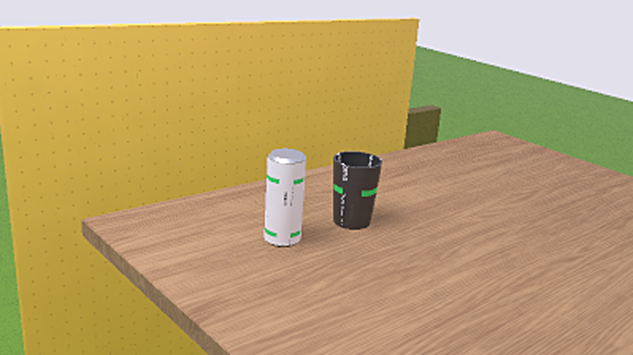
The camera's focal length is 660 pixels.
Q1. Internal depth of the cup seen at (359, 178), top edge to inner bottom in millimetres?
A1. 100 millimeters

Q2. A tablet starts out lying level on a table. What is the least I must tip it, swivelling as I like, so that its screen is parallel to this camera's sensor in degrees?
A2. 69°

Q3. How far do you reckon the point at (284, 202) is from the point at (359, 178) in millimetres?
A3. 127 millimeters

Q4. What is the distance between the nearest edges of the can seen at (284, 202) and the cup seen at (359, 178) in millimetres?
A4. 67 millimeters

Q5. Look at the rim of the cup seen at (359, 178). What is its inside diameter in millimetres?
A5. 70 millimeters

